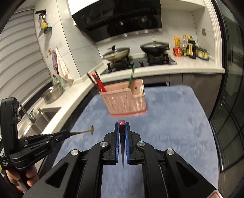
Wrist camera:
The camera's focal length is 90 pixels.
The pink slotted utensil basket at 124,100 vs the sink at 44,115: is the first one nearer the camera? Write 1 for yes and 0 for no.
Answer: 1
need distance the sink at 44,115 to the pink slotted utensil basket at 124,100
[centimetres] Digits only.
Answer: 82.2
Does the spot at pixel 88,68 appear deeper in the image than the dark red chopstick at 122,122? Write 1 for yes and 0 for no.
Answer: 1
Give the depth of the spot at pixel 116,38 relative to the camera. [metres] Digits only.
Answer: 1.015
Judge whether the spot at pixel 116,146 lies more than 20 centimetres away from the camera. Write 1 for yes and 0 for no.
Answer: 0
